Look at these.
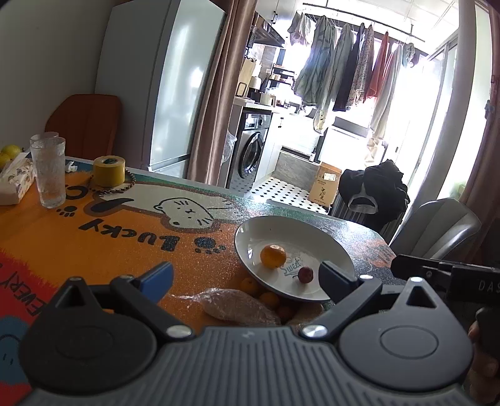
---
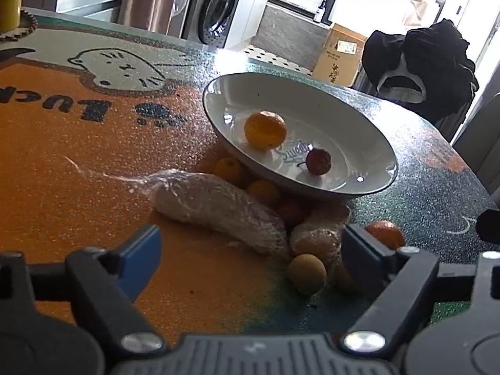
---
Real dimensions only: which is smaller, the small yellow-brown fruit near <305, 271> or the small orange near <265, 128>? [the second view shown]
The small yellow-brown fruit.
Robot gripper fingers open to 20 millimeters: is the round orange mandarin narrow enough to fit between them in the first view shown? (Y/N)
N.
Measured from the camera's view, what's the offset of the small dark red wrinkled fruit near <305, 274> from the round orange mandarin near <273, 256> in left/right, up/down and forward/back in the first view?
Right by 50 millimeters, down by 27 millimeters and back by 9 millimeters.
